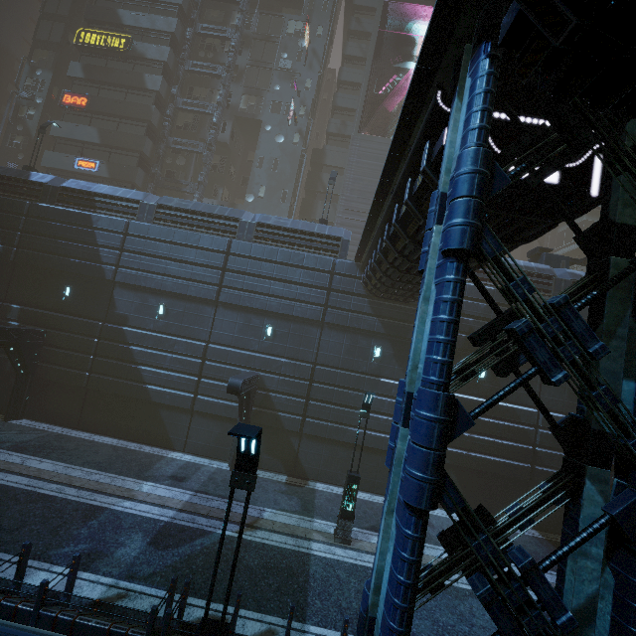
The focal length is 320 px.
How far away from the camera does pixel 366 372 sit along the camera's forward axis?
17.2 m

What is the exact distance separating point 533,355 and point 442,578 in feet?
11.1

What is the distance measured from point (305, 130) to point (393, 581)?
35694mm

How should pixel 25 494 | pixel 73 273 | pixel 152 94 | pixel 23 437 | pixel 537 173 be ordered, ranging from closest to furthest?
pixel 537 173 < pixel 25 494 < pixel 23 437 < pixel 73 273 < pixel 152 94

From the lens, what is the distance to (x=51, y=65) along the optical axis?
31688mm

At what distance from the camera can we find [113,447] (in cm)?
1598

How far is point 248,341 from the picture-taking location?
17.5m

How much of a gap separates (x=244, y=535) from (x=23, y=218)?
2093 cm

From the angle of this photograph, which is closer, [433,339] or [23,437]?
[433,339]

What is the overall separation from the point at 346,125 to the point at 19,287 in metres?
31.2

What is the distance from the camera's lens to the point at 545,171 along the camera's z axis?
5.02 m

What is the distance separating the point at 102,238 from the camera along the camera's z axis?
18062 mm

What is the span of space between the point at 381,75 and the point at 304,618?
56630mm

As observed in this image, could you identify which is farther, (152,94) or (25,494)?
(152,94)

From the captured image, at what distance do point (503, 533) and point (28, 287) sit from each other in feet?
78.6

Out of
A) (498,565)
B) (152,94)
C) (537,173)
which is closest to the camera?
(498,565)

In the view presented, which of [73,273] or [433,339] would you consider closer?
[433,339]

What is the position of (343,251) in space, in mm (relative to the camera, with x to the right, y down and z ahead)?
(1442, -3760, 18094)

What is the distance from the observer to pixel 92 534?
9742 mm

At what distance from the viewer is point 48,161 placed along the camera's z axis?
28953mm

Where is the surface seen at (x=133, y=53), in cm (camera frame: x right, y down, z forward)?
(-1726, -2480, 2978)

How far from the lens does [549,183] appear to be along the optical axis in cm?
537

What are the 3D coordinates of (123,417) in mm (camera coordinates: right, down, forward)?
(-10558, 5427, 17281)
